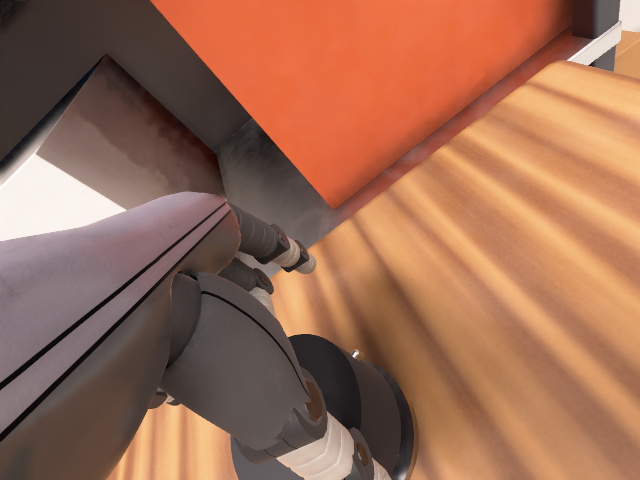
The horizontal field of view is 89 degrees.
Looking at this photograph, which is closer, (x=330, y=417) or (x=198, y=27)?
(x=330, y=417)

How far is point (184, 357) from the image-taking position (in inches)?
2.74

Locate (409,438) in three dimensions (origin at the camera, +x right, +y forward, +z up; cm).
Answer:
(4.9, 17.7, -10.8)

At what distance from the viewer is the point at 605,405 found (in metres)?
0.149

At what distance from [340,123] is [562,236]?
285 mm

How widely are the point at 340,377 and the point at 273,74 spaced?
317 millimetres

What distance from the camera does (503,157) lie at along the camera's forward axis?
24.6 cm

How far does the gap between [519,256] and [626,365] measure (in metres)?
0.073

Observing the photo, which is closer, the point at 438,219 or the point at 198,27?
the point at 438,219

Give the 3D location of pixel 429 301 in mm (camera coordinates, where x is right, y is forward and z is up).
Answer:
(74, 219, -41)

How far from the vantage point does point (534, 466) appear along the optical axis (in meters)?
0.151

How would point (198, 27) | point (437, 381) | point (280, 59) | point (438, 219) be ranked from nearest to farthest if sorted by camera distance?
point (437, 381) < point (438, 219) < point (198, 27) < point (280, 59)

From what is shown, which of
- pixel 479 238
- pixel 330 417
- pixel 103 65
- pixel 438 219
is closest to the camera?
pixel 330 417

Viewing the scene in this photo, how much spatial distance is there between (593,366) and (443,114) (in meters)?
0.378

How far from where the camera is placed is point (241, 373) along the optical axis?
0.075 meters

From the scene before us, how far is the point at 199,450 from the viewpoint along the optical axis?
10.13 inches

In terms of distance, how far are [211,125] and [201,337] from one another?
870 millimetres

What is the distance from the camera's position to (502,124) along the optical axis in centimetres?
26.3

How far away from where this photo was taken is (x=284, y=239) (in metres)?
0.167

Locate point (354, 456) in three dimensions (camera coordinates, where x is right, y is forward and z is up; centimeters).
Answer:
(1.1, 10.5, -7.0)

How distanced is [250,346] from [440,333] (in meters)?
0.161

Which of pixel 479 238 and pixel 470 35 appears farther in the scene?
pixel 470 35

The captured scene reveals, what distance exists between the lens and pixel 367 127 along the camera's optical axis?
42.6 cm
